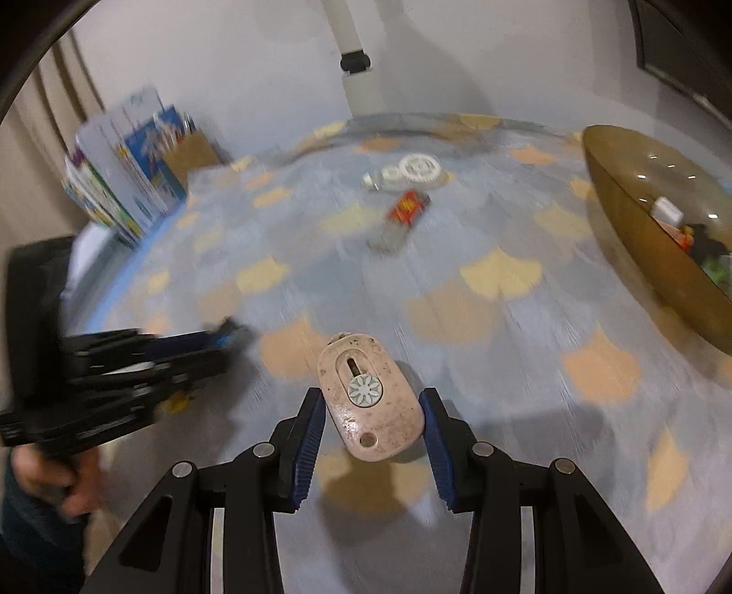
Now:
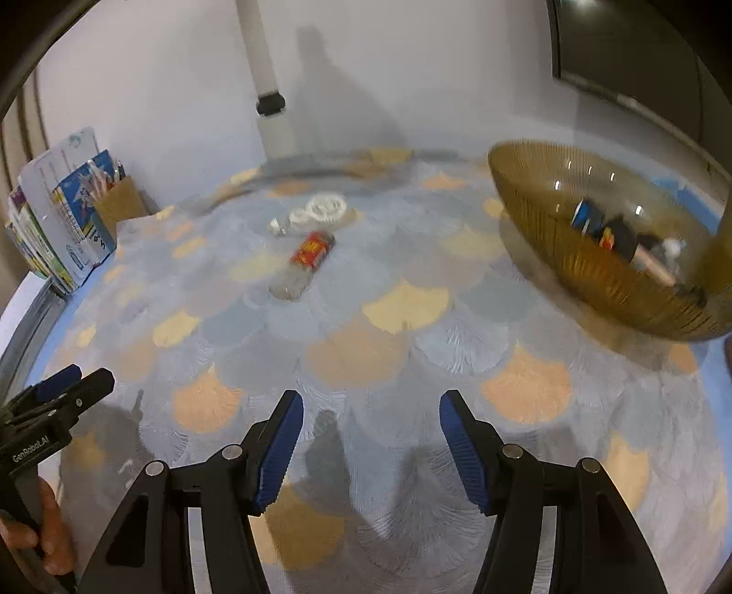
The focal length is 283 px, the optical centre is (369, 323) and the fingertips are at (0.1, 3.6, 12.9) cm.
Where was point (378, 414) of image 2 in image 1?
[471, 373]
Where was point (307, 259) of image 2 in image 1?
[403, 216]
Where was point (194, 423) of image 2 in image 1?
[283, 369]
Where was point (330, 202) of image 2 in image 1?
[423, 163]
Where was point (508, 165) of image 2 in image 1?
[599, 149]
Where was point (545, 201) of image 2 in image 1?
[631, 190]
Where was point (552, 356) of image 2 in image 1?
[626, 344]
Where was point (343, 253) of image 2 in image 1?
[438, 214]
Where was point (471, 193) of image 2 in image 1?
[560, 170]
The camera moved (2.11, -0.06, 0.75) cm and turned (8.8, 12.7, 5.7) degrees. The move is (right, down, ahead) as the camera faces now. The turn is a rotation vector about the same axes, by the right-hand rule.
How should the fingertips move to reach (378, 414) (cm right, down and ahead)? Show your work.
Same point in image 1: (471, 373)
Lens distortion: too large to triangulate
Depth ≈ 13.5 cm
Right of the camera ≈ 0.5 cm
Down from the camera ≈ 4.5 cm
From the fingertips = (right, down, depth) - fingertips = (0.5, 4.5, 13.5) - (0.1, 3.6, 12.9) = (0.4, 0.9, 0.6) cm
Between the fingers? yes
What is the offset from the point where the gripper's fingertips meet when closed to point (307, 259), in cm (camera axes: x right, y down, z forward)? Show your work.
Same point in image 1: (403, 216)
Lens distortion: too large to triangulate
Depth ≈ 21.5 cm
Right of the camera ≈ -4.9 cm
Down from the camera ≈ -5.0 cm
From the fingertips = (right, down, depth) - fingertips = (-4.9, -5.0, 21.5) - (0.1, 3.6, 12.9) = (-5.0, -8.6, 8.6) cm
Between the fingers? no
